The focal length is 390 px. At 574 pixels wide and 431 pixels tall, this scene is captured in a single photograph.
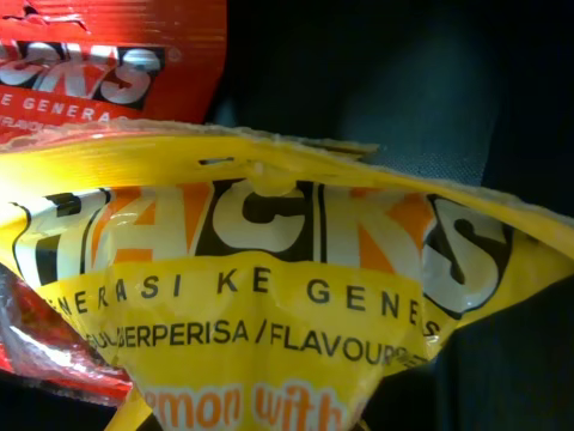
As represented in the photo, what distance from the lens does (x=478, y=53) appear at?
0.114 metres

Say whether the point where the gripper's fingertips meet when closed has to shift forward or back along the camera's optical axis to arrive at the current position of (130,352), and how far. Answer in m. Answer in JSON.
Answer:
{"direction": "back", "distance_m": 0.029}

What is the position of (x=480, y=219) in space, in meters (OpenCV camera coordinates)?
(0.039, 0.001, 0.082)

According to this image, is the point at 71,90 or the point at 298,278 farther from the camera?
the point at 71,90

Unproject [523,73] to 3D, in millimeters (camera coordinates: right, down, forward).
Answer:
(65, -39, 114)

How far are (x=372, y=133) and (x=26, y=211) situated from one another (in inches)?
3.82

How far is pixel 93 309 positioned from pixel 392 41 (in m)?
0.106

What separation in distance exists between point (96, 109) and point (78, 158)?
42 millimetres

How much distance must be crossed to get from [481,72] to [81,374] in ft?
0.523

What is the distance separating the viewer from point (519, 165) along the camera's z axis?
11.9 cm

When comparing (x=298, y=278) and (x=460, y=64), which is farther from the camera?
(x=460, y=64)

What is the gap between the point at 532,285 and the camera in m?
0.082

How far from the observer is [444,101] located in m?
0.119

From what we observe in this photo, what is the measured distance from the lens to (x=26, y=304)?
0.387ft

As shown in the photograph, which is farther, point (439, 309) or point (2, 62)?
point (2, 62)

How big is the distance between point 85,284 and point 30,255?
16 mm

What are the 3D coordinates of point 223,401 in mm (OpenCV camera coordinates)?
(-10, 29, 60)

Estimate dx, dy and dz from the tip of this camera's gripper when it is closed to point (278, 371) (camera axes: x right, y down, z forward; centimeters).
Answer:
(0.8, -0.7, -2.7)

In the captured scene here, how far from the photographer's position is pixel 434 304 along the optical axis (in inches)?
3.11

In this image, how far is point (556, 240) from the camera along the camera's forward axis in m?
0.073

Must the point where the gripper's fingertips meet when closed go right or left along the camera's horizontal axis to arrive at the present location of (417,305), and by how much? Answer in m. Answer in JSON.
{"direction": "right", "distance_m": 0.033}

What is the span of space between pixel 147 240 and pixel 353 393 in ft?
0.147

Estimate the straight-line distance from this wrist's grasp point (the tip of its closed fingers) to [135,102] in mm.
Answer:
76

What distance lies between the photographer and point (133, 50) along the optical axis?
108 mm

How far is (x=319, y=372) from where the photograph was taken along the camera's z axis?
0.065 meters
